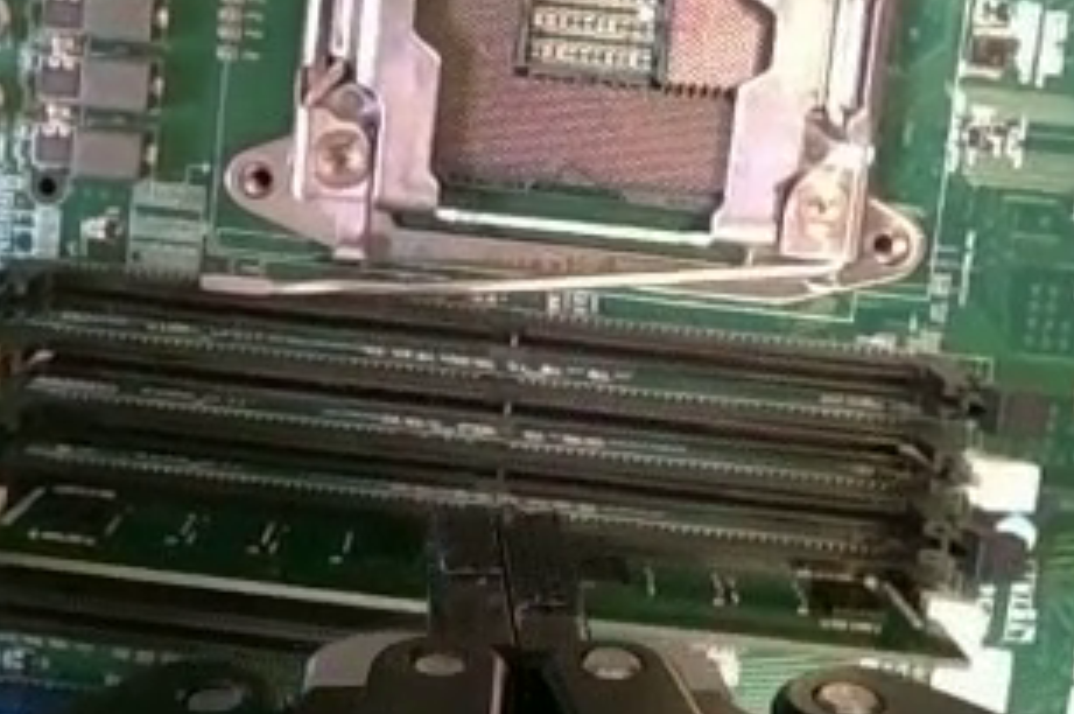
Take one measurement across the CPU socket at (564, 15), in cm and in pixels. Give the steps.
True size ≈ 8.2 cm
Edges: (310, 8), (887, 24)
Size in the image = sqrt((887 - 310)^2 + (24 - 8)^2) = 577 px
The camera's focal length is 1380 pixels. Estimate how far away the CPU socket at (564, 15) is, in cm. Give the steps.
Distance from the camera = focal length * true size / size in the image = 1380 * 8.2 / 577 = 19.6 cm
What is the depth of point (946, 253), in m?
0.201
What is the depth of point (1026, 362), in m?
0.202
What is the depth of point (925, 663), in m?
0.187
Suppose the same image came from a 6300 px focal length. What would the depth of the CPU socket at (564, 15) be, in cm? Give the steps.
Distance from the camera = focal length * true size / size in the image = 6300 * 8.2 / 577 = 89.5 cm
